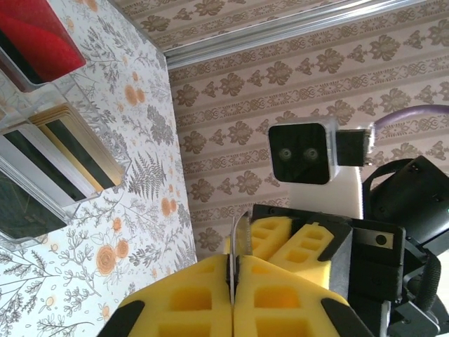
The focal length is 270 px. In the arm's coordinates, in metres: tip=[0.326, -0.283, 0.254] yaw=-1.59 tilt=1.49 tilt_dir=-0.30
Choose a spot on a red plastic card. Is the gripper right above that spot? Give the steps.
Red plastic card: pixel (38, 35)
Where the gripper would land: left of the picture
Offset right in the picture ≈ -0.064 m (as if seen from straight overhead; perspective puts the point's pixel right of the landing spot)
Offset up in the picture ≈ 0.172 m
Picture right, in the arm's axes = (cos(yaw), sin(yaw)) = (cos(-1.59), sin(-1.59)) = (-0.019, -1.000)
Picture up, in the arm's axes = (-sin(yaw), cos(yaw)) = (1.000, -0.019)
Move = offset right * picture right + offset up * picture up = -0.064 * (-0.019, -1.000) + 0.172 * (1.000, -0.019) = (0.173, 0.061) m
New position = tip + move = (0.326, -0.283) + (0.173, 0.061) = (0.499, -0.222) m
Length of the move = sqrt(0.173^2 + 0.061^2) = 0.183 m
Lined up (within 0.02 m)? 0.183 >= 0.02, so no
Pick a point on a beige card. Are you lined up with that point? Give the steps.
Beige card: pixel (74, 158)
Where the gripper would land: left of the picture
Offset right in the picture ≈ 0.025 m
Offset up in the picture ≈ 0.138 m
Picture right, in the arm's axes = (cos(yaw), sin(yaw)) = (cos(-1.59), sin(-1.59)) = (-0.019, -1.000)
Picture up, in the arm's axes = (-sin(yaw), cos(yaw)) = (1.000, -0.019)
Move = offset right * picture right + offset up * picture up = 0.025 * (-0.019, -1.000) + 0.138 * (1.000, -0.019) = (0.138, -0.028) m
New position = tip + move = (0.326, -0.283) + (0.138, -0.028) = (0.464, -0.311) m
Length of the move = sqrt(0.138^2 + (-0.028)^2) = 0.141 m
Lined up (within 0.02 m)? 0.141 >= 0.02, so no
